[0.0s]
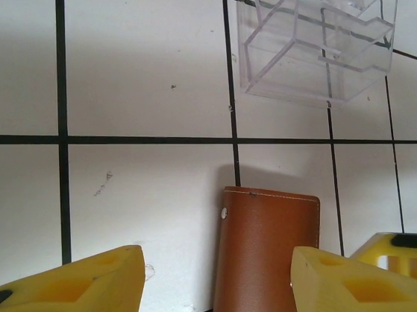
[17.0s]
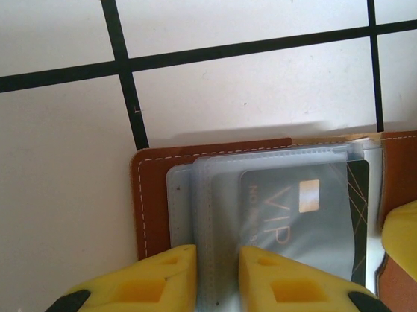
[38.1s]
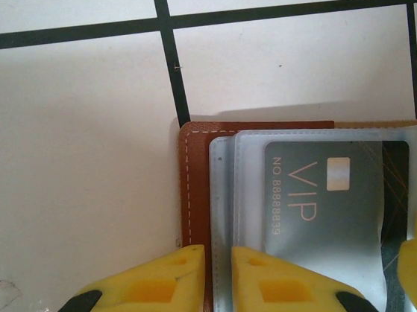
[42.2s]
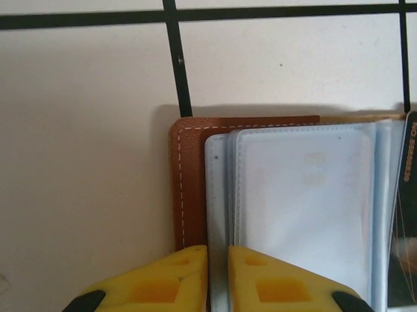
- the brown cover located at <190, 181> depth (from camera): 9.4 cm
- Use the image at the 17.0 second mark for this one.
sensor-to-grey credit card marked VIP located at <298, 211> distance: 9.8 cm
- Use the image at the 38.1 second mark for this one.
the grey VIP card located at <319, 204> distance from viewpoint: 9.4 cm
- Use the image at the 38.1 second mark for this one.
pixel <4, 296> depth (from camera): 8.6 cm
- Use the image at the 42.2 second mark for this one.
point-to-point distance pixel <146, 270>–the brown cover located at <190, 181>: 3.0 cm
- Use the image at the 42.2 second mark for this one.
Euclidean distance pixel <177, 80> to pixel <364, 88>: 7.8 cm
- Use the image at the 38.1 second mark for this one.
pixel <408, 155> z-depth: 9.8 cm
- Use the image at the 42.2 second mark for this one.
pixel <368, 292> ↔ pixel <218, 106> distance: 9.5 cm
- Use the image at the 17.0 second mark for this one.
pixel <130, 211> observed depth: 9.4 cm
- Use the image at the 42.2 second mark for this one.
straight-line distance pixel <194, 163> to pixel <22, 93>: 5.2 cm
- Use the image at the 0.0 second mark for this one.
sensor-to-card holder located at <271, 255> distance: 17.0 cm
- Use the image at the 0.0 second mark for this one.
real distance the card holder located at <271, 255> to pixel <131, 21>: 15.3 cm
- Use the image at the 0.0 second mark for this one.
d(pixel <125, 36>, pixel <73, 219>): 9.8 cm
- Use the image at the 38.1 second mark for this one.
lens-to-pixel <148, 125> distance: 9.2 cm
